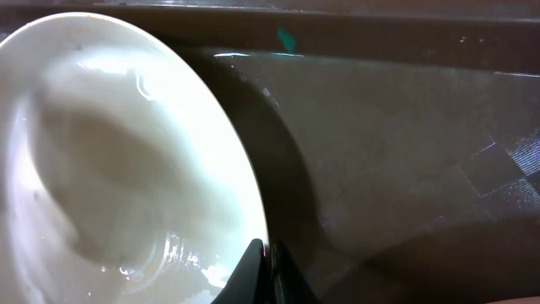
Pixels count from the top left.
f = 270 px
Given the spot at (85, 19) and the spot at (116, 155), return the one farther from the camera.
Answer:
spot at (116, 155)
Which is further off, the spot at (379, 149) or the spot at (13, 64)?
Answer:
spot at (13, 64)
Using depth, how far is the spot at (85, 19) from the spot at (402, 263)? (Unit: millimeters) Roughly is fine. Digits only.
Answer:
152
What distance separates the spot at (218, 84) from the spot at (13, 64)? (Unit: millimeters) Roughly is fine. Digits only.
Answer:
100
Find the depth of the spot at (402, 263). (Unit: millimeters) Roughly is fine. Digits only.
Answer:
98
